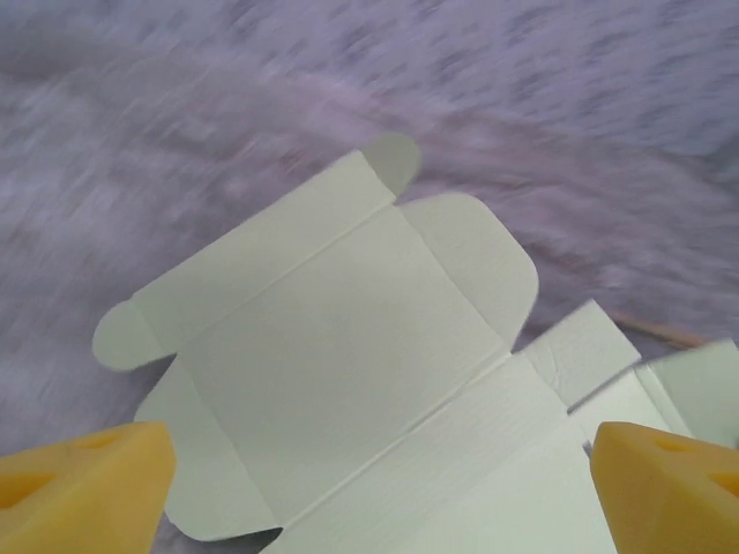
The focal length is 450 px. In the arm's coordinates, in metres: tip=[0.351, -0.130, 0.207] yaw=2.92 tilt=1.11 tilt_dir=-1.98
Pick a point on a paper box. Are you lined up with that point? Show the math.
Paper box: pixel (348, 403)
Spot straight below the gripper: (264, 535)
Gap right in the picture ~ 0.027 m
Gap up in the picture ~ 0.055 m
Picture right, in the arm's axes = (cos(yaw), sin(yaw)) = (cos(2.92), sin(2.92)) = (-0.976, 0.220)
Picture up, in the arm's axes = (-sin(yaw), cos(yaw)) = (-0.220, -0.976)
Move = gap right * picture right + gap up * picture up = 0.027 * (-0.976, 0.220) + 0.055 * (-0.220, -0.976) = (-0.038, -0.048) m
New position = tip + move = (0.351, -0.130) + (-0.038, -0.048) = (0.313, -0.178) m
Length of the move = sqrt((-0.038)**2 + (-0.048)**2) = 0.061 m
Lined up (within 0.02 m)? 0.061 >= 0.02, so no
